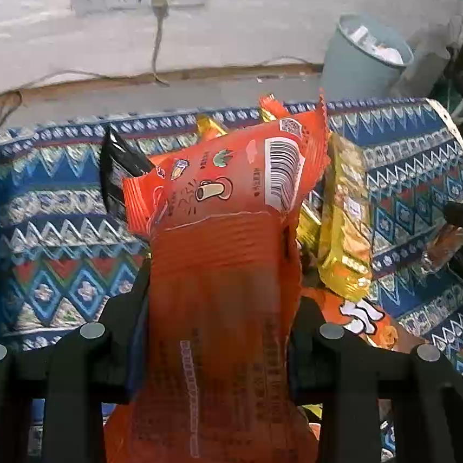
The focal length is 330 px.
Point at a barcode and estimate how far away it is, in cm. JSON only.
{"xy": [285, 162], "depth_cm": 11.6}
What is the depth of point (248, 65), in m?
0.993
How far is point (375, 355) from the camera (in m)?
0.066
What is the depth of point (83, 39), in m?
0.775
